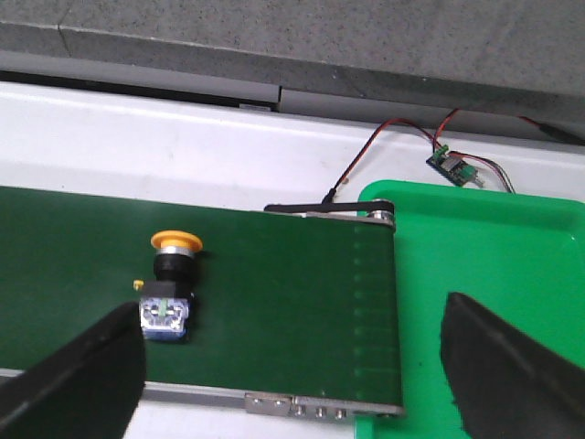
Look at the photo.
Operator: Suppose a robot drags the small circuit board seen at column 453, row 168 a little to the left. Relative to the image, is that toward the centre or away from the centre? Return JSON.
Robot: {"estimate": "toward the centre"}
Operator: Rotating the image by a full turn, which half holds the small circuit board seen at column 453, row 168, right or left? Return JSON.
Robot: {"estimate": "right"}
